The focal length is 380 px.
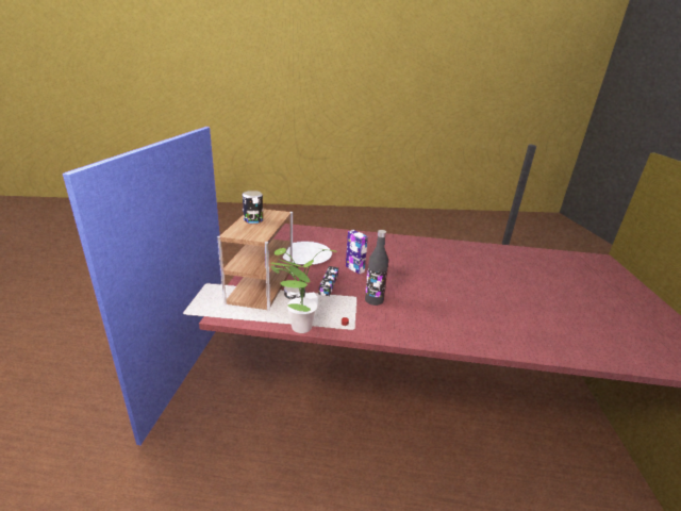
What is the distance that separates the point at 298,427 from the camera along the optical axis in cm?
180.8

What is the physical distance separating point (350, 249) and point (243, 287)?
1.645 feet

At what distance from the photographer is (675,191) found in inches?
65.58

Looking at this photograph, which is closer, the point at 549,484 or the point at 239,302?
the point at 239,302

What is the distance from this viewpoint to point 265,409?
189.1 cm

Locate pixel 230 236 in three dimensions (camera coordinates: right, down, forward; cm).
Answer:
(-38.5, -6.5, 133.8)

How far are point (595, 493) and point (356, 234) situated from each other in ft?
4.842

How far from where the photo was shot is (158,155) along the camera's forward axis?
5.206 feet

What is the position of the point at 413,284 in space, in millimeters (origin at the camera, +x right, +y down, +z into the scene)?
(319, 128, 1671)

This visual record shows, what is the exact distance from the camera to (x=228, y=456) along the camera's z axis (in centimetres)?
165.8

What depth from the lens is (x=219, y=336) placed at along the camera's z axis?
2.359 metres

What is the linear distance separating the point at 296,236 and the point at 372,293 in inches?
28.30

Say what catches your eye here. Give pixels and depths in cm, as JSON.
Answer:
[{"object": "box", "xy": [356, 251], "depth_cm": 169.8}, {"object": "can", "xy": [252, 207], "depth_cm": 141.7}, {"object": "bottle", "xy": [377, 272], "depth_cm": 144.3}]

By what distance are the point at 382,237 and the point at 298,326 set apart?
439mm

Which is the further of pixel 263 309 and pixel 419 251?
pixel 419 251

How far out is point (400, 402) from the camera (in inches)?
77.74

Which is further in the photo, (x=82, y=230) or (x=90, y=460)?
(x=90, y=460)

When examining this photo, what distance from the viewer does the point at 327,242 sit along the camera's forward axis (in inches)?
79.42
